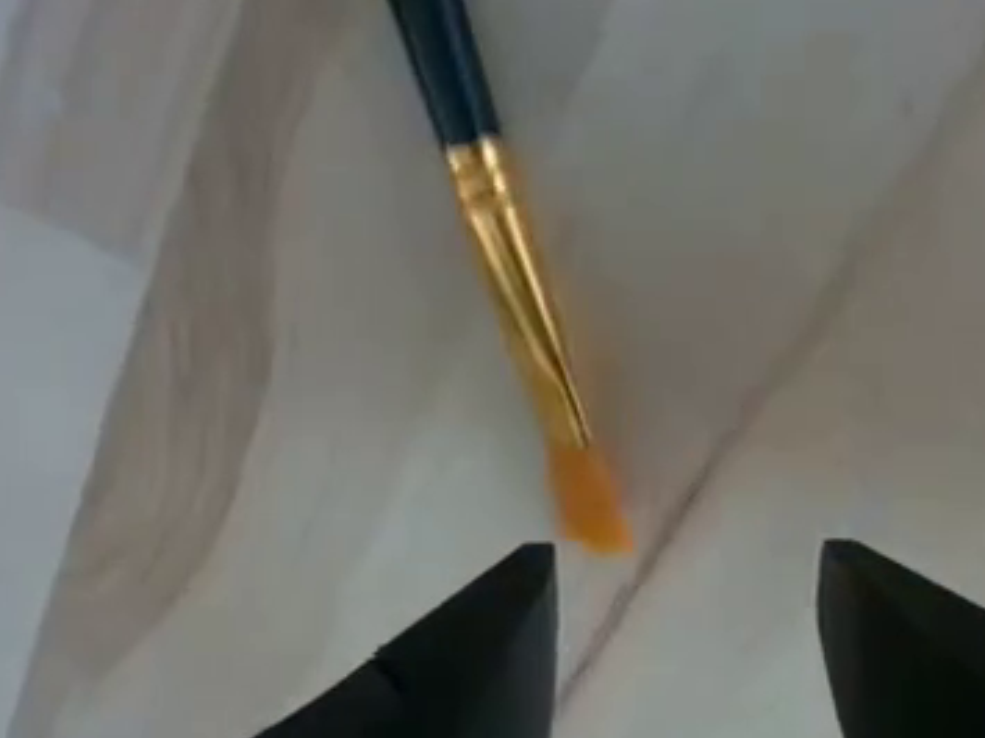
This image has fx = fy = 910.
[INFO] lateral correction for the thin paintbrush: Left: 0.015 m
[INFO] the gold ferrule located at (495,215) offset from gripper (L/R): Left: 0.027 m
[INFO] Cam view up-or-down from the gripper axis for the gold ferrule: Up
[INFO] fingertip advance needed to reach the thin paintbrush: 0.023 m
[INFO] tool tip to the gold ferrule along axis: 0.026 m
